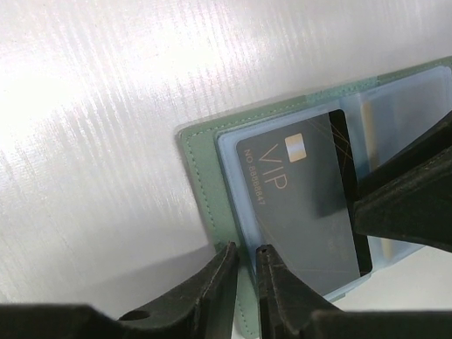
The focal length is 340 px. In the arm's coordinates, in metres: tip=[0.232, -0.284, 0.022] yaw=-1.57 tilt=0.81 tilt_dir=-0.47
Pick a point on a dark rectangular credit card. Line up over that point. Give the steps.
Dark rectangular credit card: at (296, 165)
Spot straight below the gripper: (241, 251)
Error right in the picture ≈ 0.025 m
Error up in the picture ≈ 0.037 m
Picture right, in the arm's axes = (cos(yaw), sin(yaw)) = (cos(-1.57), sin(-1.57)) = (0.001, -1.000)
Picture up, in the arm's axes = (-sin(yaw), cos(yaw)) = (1.000, 0.001)
Move = error right × picture right + error up × picture up = 0.025 × (0.001, -1.000) + 0.037 × (1.000, 0.001) = (0.037, -0.025) m
New position = tip + move = (0.232, -0.284) + (0.037, -0.025) = (0.269, -0.309) m
Length of the move = √(0.037² + (-0.025)²) = 0.045 m
Already lined up (within 0.02 m)? 0.045 ≥ 0.02, so no
